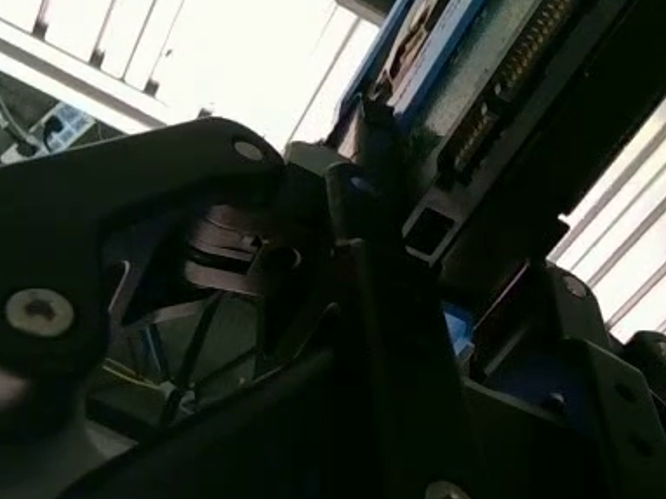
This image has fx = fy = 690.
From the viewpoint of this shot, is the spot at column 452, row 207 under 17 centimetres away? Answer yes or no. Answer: Yes
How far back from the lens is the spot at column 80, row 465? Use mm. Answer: The camera is separated from the spot at column 80, row 465 by 70 millimetres.
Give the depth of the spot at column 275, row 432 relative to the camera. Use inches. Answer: The spot at column 275, row 432 is at a depth of 2.9 inches.
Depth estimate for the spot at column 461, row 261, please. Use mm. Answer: From where the picture was taken, the spot at column 461, row 261 is about 125 millimetres away.
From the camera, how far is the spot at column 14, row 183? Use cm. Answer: From where the picture was taken, the spot at column 14, row 183 is about 8.5 centimetres away.
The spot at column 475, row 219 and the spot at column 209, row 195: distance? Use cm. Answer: In the real scene, the spot at column 475, row 219 and the spot at column 209, row 195 are separated by 4.7 centimetres, point to point.
